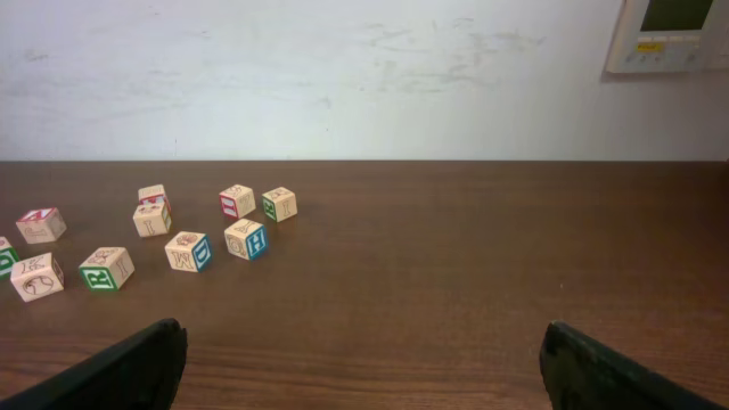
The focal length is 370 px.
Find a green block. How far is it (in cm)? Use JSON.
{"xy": [97, 277], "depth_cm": 35.3}
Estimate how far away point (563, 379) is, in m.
0.085
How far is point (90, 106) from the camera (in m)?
0.616
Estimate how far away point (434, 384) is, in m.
0.269
